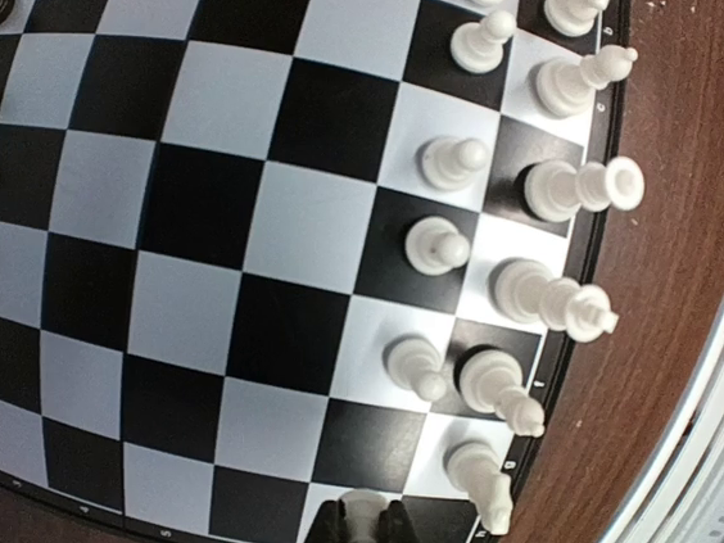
In this photo, does the surface at [19, 209] lie less than 8 in from the point the shot was taken from?

Yep

How far back from the lens is the surface at [140, 257]? I need it in inches. A rough figure will do.

Approximately 4 in

depth from camera for the surface at [312, 252]
I need it in inches. A rough figure will do.

Approximately 5 in

Which lies at the greater depth: the surface at [23, 253] or the surface at [465, 515]?

The surface at [465, 515]

How far does the surface at [175, 360] lie from the point of view of this shot? I need it in inches. A rough figure will do.

Approximately 5 in

